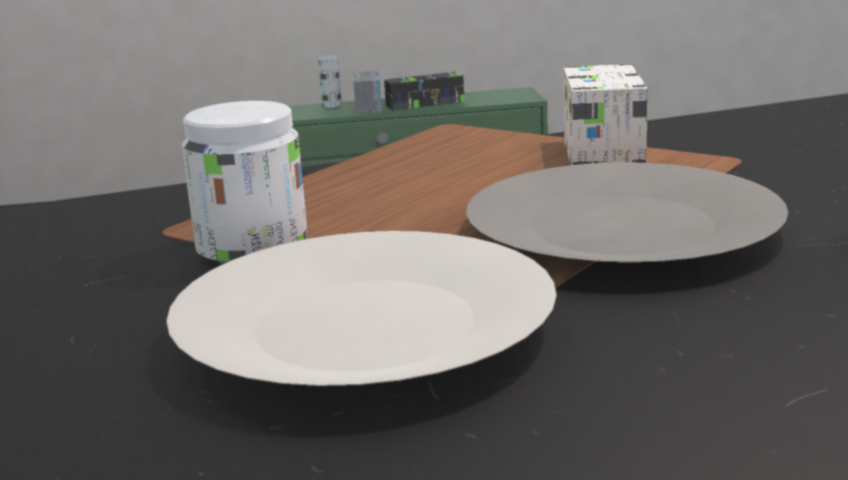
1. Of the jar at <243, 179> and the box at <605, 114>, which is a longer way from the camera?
The box
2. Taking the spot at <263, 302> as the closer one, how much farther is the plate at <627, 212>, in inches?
5.5 inches
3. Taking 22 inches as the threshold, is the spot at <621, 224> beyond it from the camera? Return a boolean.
True
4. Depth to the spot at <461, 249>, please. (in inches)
28.5 inches
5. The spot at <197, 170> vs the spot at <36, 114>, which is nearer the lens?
The spot at <197, 170>
